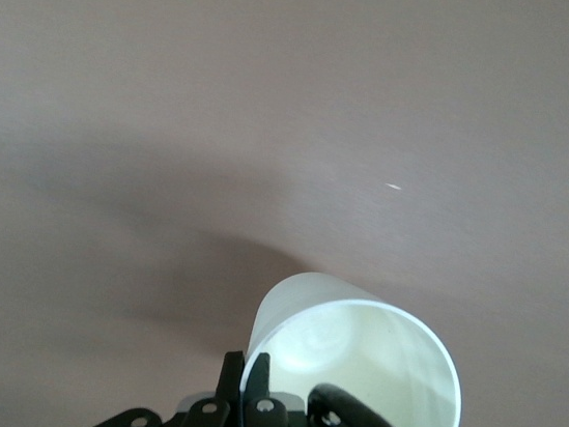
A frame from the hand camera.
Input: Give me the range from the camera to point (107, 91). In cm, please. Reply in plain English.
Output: Point (107, 91) sits 24.0 cm from the camera.
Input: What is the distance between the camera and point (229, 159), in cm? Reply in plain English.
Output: The distance from the camera to point (229, 159) is 24.4 cm.
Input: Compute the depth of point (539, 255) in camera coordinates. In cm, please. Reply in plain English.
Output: Along the camera's viewing axis, point (539, 255) is 24.9 cm out.
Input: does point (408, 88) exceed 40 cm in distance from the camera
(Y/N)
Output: N.
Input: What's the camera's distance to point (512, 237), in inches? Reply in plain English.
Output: The distance from the camera to point (512, 237) is 9.8 in.
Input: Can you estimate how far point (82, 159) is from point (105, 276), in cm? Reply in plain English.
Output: The distance of point (105, 276) from point (82, 159) is about 7.4 cm.
